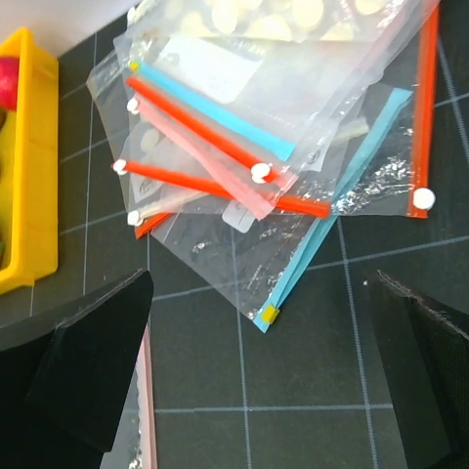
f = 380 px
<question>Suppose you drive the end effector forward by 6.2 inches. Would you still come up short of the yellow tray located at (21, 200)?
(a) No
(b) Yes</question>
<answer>b</answer>
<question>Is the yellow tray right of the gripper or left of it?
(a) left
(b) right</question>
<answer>a</answer>
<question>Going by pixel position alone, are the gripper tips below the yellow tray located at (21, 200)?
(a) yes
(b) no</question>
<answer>a</answer>
